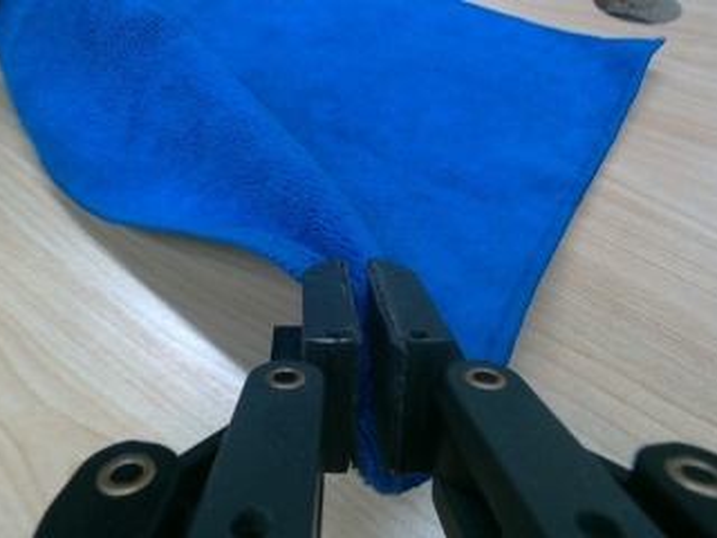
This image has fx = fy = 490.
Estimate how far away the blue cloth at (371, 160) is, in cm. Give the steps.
True size ≈ 25.3 cm
Endpoints: (9, 88), (576, 201)
Size in the image = √((576 − 9)² + (201 − 88)²) = 578 px
Depth = focal length × true size ÷ size in the image = 490 × 25.3 ÷ 578 = 21.4 cm
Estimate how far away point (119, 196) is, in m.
0.192
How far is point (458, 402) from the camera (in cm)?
6.5
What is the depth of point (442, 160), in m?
0.214
